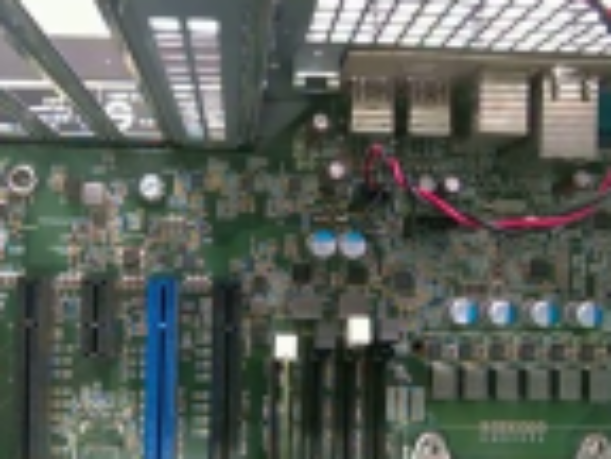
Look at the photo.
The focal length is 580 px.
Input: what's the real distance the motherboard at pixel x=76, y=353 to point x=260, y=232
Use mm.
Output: The motherboard at pixel x=76, y=353 and point x=260, y=232 are 72 mm apart.
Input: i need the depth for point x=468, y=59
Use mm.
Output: The distance from the camera to point x=468, y=59 comes out to 168 mm.
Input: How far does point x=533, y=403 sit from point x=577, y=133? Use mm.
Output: The straight-line distance between point x=577, y=133 and point x=533, y=403 is 88 mm.
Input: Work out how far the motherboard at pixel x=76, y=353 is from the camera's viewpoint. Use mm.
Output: The motherboard at pixel x=76, y=353 lies at roughly 180 mm from the camera.
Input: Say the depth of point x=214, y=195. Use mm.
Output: The distance from the camera to point x=214, y=195 comes out to 190 mm.
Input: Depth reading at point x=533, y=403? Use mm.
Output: Along the camera's viewing axis, point x=533, y=403 is 196 mm out.
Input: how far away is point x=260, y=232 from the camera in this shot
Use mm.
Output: The camera is separated from point x=260, y=232 by 190 mm.
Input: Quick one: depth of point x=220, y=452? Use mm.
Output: Point x=220, y=452 is at a depth of 180 mm.
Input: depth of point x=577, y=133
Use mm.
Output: The depth of point x=577, y=133 is 175 mm.
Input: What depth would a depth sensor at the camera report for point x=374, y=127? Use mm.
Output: The z-distance from the camera to point x=374, y=127 is 182 mm.
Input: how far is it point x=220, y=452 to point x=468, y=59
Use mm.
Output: A straight line from point x=220, y=452 to point x=468, y=59 would be 139 mm long.
